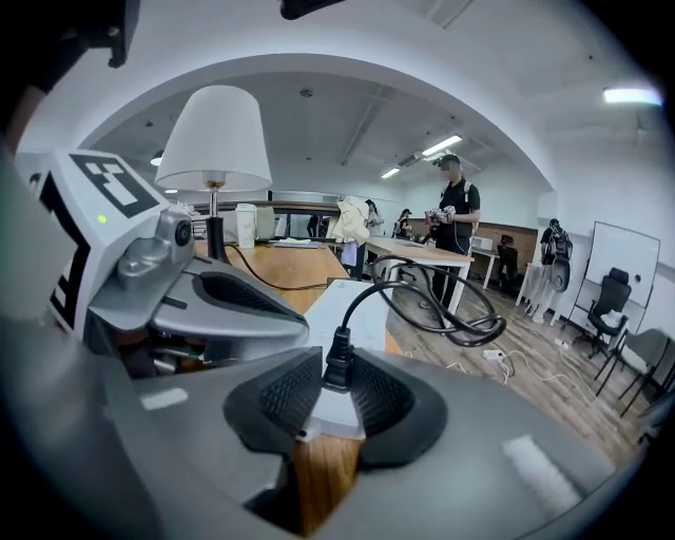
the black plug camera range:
10cm
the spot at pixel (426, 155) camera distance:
299cm
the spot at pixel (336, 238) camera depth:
100cm
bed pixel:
not in view
